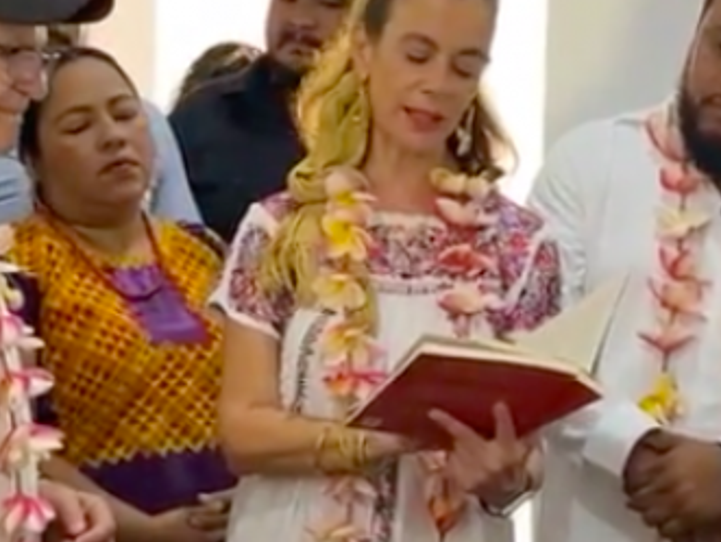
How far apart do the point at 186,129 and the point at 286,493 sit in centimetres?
145

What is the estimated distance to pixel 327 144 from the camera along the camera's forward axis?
233 cm

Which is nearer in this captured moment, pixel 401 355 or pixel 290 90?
pixel 401 355

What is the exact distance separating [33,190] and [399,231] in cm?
53

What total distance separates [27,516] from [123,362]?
50 centimetres

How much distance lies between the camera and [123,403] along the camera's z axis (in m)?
2.39

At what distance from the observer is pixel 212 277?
2.61 m

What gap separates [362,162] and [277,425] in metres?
0.36

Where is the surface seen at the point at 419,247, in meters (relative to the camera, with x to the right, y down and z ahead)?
(0.07, -0.03, 2.26)

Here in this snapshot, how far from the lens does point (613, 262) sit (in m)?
2.62

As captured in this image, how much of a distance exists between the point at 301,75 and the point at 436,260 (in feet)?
4.26

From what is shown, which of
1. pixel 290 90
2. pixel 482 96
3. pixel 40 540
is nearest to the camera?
pixel 40 540

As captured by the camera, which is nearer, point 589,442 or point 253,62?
point 589,442

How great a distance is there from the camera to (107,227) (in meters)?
2.50

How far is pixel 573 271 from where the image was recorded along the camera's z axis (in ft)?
8.59

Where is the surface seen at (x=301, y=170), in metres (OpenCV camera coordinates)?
(-0.07, -0.12, 2.31)

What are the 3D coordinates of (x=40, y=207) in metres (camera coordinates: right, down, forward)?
(-0.41, -0.08, 2.50)

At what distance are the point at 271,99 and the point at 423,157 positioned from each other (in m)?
1.28

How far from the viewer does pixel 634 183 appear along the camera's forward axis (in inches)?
104

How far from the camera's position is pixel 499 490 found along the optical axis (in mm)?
2093

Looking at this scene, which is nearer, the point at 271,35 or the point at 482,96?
the point at 482,96

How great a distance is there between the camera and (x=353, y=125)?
2.33m

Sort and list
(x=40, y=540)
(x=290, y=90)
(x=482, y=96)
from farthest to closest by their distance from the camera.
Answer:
(x=290, y=90)
(x=482, y=96)
(x=40, y=540)
